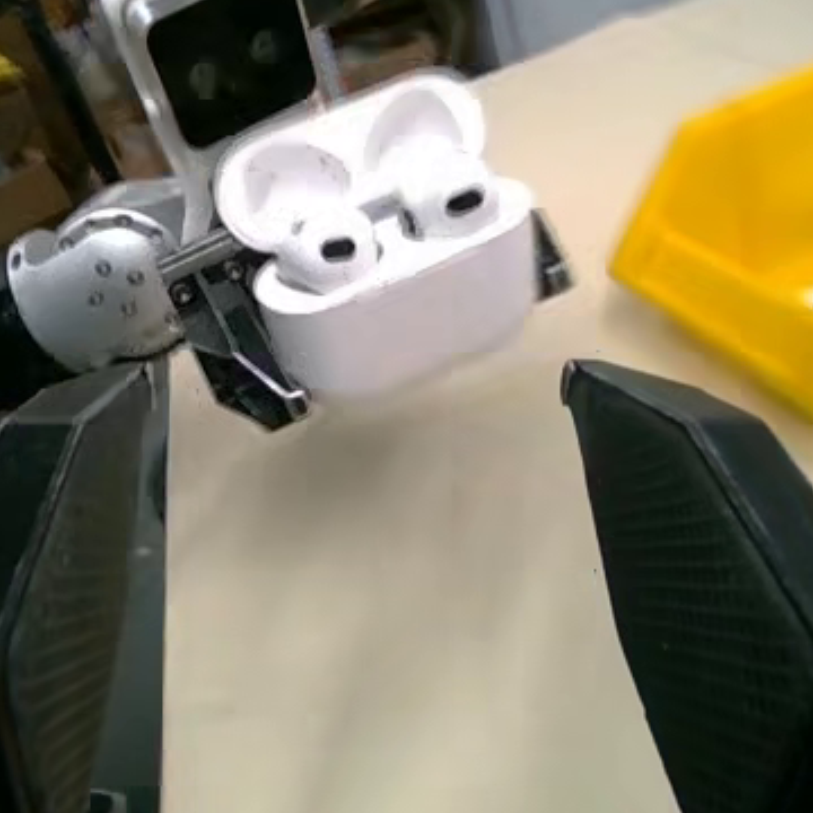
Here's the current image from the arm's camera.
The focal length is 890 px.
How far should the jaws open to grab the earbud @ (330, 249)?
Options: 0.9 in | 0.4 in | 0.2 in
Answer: 0.9 in
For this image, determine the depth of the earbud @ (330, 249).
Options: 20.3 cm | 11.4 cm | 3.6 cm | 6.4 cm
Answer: 20.3 cm
